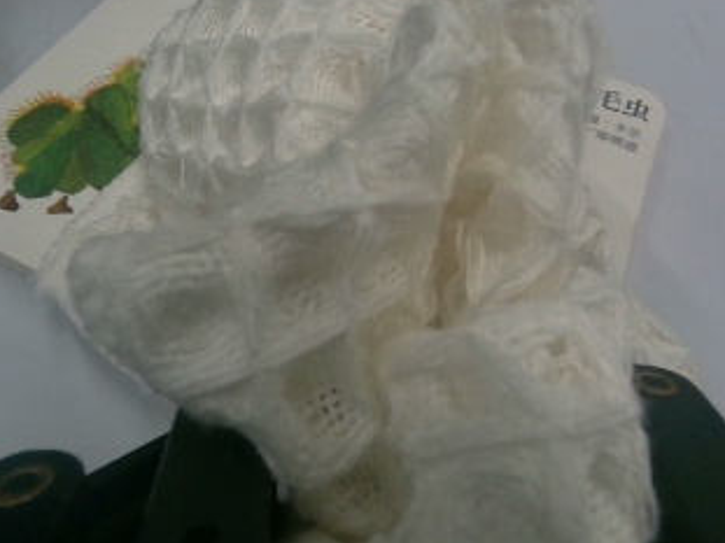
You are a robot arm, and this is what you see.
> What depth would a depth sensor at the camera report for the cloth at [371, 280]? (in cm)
6.6 cm from the camera.
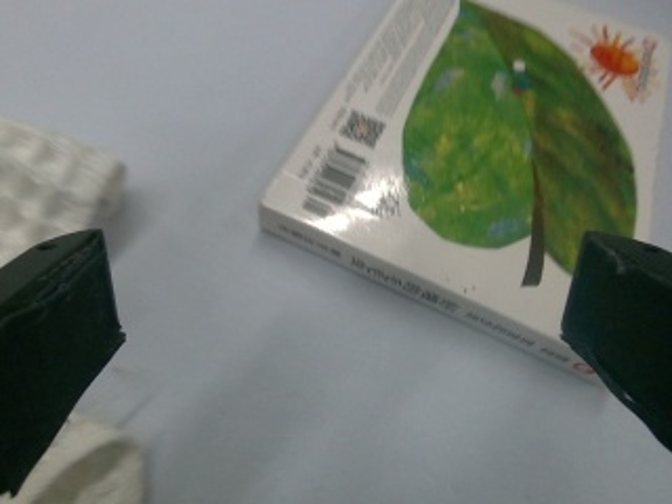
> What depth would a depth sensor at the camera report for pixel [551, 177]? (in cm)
17.5 cm from the camera.
